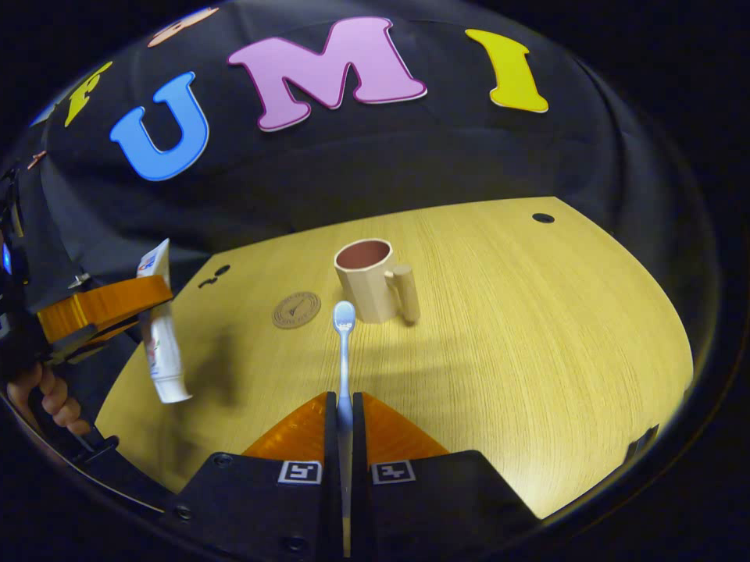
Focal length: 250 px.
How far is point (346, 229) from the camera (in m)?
0.617
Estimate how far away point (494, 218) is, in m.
0.458
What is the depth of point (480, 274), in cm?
34.4
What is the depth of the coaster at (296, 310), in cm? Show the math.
Physical span: about 9.0 cm
Edges: (273, 321), (319, 298)
Apparent span = sqrt((319 - 273)^2 + (321 - 298)^2) = 51 px
Distance = focal length * physical span / apparent span = 250 * 9.0 / 51 = 44.1 cm
